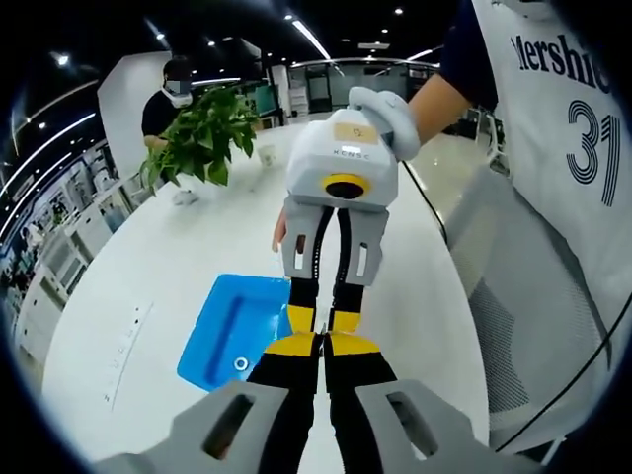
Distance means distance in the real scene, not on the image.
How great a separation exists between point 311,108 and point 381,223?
6560mm

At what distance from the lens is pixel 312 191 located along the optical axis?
13.4 cm

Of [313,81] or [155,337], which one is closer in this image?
[155,337]

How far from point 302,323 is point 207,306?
0.17m

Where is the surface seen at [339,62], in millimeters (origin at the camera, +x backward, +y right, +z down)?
(-4356, 547, -5008)

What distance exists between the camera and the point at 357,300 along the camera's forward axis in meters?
0.15

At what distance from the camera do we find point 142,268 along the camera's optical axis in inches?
15.58

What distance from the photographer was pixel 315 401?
0.616ft

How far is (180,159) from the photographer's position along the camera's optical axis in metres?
0.43

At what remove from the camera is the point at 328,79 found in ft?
15.58

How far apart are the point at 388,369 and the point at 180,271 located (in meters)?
0.45

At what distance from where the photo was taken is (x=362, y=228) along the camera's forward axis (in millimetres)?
163

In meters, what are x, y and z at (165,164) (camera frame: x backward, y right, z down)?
(-0.435, -0.429, -0.206)

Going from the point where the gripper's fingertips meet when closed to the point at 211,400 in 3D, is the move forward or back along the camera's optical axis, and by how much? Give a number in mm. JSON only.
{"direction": "back", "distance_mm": 74}

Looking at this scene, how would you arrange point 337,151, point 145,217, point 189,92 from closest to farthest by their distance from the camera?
point 337,151
point 145,217
point 189,92

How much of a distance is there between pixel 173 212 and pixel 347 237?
2.301 ft

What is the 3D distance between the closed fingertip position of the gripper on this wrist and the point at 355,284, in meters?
0.05

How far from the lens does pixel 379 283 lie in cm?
30.9

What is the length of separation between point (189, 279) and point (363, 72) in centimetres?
651.0

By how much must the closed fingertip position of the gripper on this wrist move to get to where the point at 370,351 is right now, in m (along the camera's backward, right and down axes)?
(0.032, 0.020, -0.007)

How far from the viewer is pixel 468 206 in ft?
1.04

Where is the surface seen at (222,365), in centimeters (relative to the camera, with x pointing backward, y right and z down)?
(-22.3, -13.3, 17.4)

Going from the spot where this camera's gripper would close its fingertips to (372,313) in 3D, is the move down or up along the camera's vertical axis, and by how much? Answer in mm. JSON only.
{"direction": "down", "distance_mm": 46}

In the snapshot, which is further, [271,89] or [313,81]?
[313,81]

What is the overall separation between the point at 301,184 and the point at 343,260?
0.236ft

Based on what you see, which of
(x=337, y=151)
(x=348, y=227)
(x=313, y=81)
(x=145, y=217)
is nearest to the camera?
(x=337, y=151)

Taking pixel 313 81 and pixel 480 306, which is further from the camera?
pixel 313 81
